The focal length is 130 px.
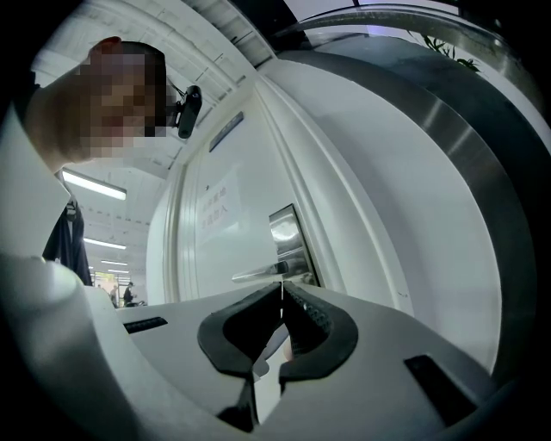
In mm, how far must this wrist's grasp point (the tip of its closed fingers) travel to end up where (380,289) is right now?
151

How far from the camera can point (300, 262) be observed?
241 millimetres

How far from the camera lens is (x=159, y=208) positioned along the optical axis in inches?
38.82

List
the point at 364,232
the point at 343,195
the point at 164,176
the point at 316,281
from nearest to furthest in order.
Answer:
the point at 364,232 < the point at 343,195 < the point at 316,281 < the point at 164,176

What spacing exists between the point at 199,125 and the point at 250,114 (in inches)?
31.27

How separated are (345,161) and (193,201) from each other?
70.6cm

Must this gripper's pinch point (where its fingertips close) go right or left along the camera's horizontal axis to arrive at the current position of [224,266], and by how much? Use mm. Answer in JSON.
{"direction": "left", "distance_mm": 159}

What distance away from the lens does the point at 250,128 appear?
0.48 m

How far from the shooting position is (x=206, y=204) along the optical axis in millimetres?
521

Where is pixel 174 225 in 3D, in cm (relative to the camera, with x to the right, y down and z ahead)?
(-64.5, 4.0, 68.5)

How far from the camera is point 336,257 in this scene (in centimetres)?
18.7

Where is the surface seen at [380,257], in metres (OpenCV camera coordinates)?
(0.133, 0.051, 0.140)

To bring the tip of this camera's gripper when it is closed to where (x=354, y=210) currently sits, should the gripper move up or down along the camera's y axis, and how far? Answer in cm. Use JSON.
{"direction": "up", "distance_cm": 6.5}

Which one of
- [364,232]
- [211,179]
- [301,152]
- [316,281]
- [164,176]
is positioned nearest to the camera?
[364,232]

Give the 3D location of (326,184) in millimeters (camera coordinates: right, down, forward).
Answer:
(83, -58, 210)

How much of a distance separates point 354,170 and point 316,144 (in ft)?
0.30

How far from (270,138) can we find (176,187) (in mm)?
822

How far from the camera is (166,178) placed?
1267 mm

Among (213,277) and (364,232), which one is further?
(213,277)

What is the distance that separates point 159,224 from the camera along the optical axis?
83.0 centimetres

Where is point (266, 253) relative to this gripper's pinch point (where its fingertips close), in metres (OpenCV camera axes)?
(-0.020, 0.030, 0.194)

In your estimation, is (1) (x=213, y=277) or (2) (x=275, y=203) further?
(1) (x=213, y=277)

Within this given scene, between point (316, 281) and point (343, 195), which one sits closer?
point (343, 195)

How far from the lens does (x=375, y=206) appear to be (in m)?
0.18

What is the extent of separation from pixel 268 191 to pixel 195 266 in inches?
17.34

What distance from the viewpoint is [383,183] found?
0.17 metres

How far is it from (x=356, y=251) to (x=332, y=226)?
0.174 feet
